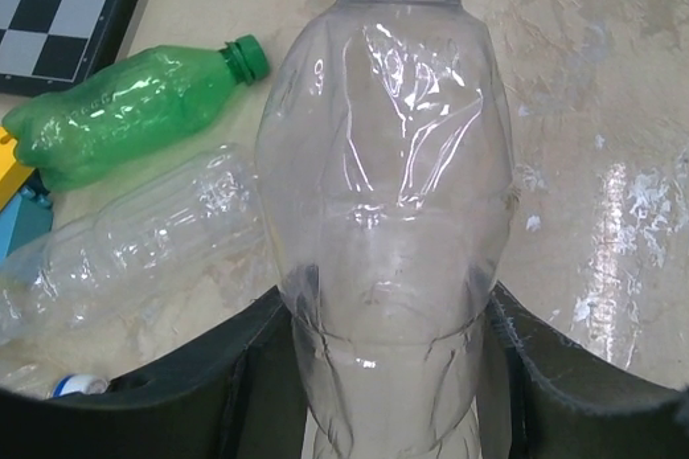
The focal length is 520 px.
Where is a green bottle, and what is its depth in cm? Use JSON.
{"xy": [122, 118], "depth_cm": 31.8}
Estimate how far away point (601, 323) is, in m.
0.302
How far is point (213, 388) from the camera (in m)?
0.070
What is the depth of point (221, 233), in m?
0.298
